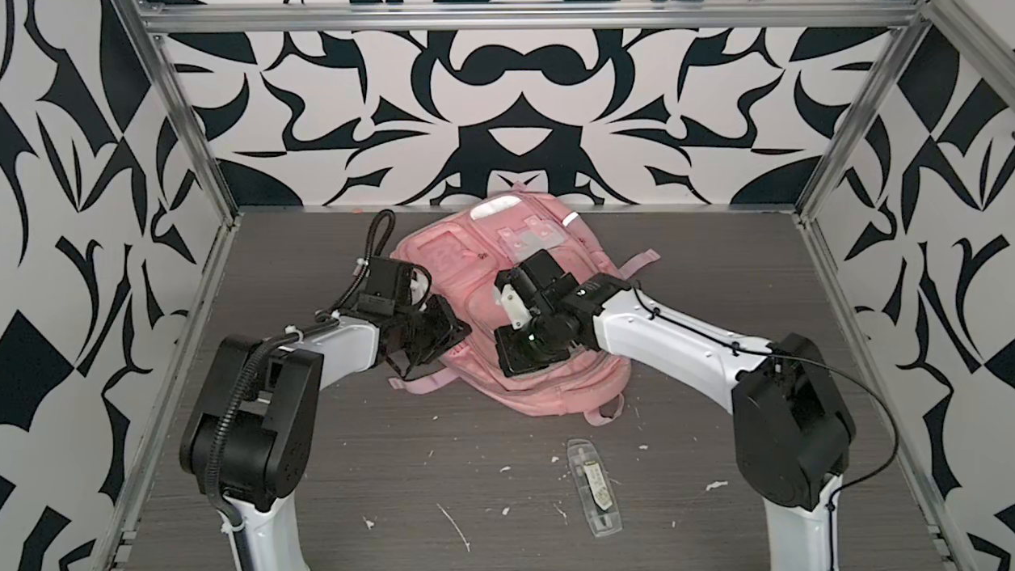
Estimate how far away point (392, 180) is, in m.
1.225
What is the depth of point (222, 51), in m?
1.025
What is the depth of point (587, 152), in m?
1.201
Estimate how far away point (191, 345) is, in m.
1.085
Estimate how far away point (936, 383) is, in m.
0.933
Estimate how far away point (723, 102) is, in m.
1.107
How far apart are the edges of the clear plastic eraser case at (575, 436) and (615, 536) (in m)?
0.146
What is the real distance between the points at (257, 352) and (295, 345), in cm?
3.4
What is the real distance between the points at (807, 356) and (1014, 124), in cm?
51.9
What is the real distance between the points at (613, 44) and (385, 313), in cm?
59.5
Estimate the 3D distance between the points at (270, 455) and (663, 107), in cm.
90.9
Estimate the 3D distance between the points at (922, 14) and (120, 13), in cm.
121.6
